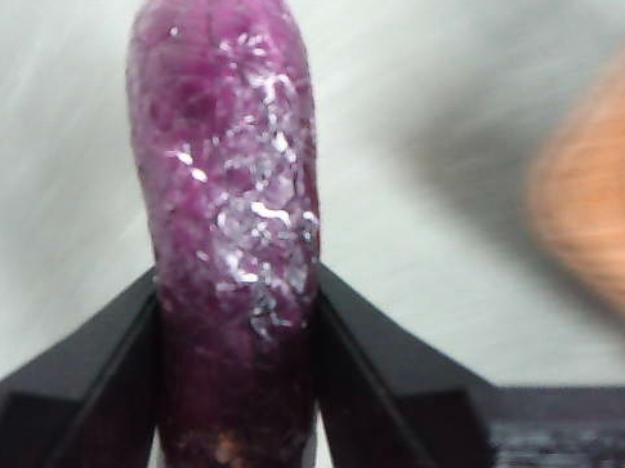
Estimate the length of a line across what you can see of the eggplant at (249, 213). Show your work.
Actual size ≈ 2.9 cm
Edges: (148, 223), (318, 207)
Apparent size = sqrt((318 - 148)^2 + (223 - 207)^2) = 171 px
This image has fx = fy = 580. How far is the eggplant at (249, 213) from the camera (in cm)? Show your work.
Depth = focal length * actual size / apparent size = 580 * 2.9 / 171 = 9.8 cm
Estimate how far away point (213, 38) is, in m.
0.093
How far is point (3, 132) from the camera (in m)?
0.432
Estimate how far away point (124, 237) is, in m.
0.398
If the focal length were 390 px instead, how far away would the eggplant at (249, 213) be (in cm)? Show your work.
Depth = focal length * actual size / apparent size = 390 * 2.9 / 171 = 6.6 cm
